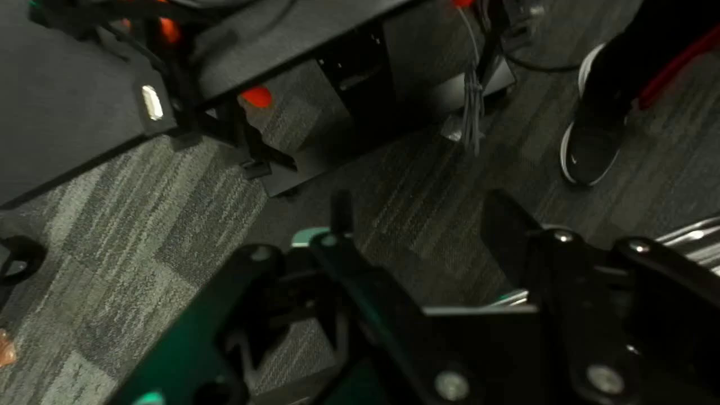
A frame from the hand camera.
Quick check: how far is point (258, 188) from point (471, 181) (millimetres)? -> approx. 612 mm
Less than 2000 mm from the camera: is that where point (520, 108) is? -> yes
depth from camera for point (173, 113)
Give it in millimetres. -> approx. 318 mm
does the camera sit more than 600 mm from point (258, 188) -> yes
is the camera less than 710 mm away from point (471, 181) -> no
